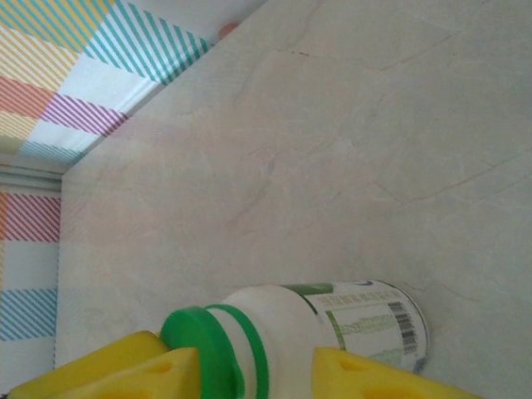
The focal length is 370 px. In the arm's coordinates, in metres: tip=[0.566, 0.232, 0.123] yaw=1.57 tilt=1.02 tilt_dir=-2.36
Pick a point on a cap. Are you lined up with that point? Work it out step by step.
Cap: pixel (207, 362)
Spot straight below the gripper: (390, 343)
Gap right in the image ≈ -0.013 m
Gap up in the image ≈ 0.000 m
Image right, in the arm's axes = (cos(yaw), sin(yaw)) = (cos(1.57), sin(1.57)) = (0.001, 1.000)
Image up, in the arm's axes = (-sin(yaw), cos(yaw)) = (-1.000, 0.001)
Move = gap right * image right + gap up * image up = -0.013 * (0.001, 1.000) + 0.000 * (-1.000, 0.001) = (0.000, -0.013) m
New position = tip + move = (0.566, 0.232) + (0.000, -0.013) = (0.566, 0.219) m
Distance to move = sqrt(0.000^2 + (-0.013)^2) = 0.013 m
Lined up (within 0.02 m)? 0.013 < 0.02, so yes
